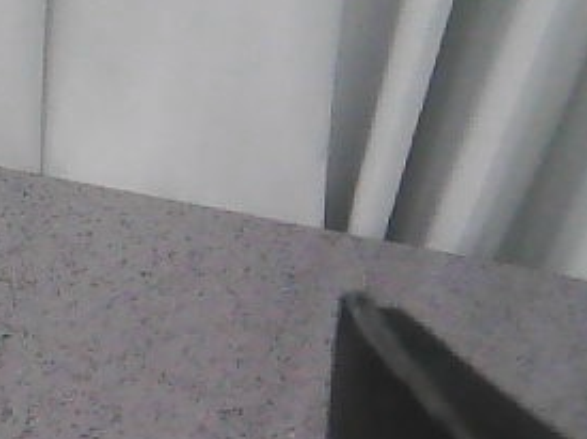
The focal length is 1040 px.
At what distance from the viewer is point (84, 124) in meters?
0.674

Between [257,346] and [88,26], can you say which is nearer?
[257,346]

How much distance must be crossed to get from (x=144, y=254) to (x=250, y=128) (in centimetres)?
10.5

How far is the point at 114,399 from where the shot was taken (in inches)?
21.11

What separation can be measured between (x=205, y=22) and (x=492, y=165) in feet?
0.694

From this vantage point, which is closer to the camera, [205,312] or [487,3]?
[205,312]

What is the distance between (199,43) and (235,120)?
0.057 m

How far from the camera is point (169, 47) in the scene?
63.6 cm

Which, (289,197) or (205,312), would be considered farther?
(289,197)

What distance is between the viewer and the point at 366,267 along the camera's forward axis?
0.680m

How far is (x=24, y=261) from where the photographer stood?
0.604 m

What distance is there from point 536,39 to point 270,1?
16.3 cm

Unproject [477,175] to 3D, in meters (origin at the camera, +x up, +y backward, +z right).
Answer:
(0.029, -0.705, 0.119)

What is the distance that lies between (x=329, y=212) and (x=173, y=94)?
0.142m

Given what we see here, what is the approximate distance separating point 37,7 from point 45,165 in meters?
0.121

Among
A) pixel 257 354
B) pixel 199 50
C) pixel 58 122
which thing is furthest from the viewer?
pixel 58 122

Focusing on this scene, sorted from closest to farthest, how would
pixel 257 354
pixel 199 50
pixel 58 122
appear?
pixel 257 354, pixel 199 50, pixel 58 122

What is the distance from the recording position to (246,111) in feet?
2.139

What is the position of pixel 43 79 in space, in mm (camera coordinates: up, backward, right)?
(89, -654, -159)

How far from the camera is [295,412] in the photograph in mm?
561

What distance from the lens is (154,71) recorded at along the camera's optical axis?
649 mm

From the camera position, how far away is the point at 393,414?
0.104 m

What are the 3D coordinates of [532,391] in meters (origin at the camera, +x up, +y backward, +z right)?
(-0.095, -0.622, 0.132)
